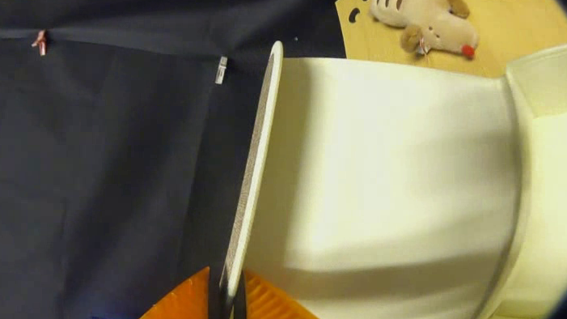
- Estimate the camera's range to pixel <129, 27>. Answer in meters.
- About 0.701 meters
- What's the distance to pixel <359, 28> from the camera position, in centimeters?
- About 56.6 centimeters
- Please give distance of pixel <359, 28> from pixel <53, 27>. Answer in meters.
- About 1.029 meters
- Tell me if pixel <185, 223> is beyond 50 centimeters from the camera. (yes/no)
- Yes
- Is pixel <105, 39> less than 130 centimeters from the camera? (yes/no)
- Yes
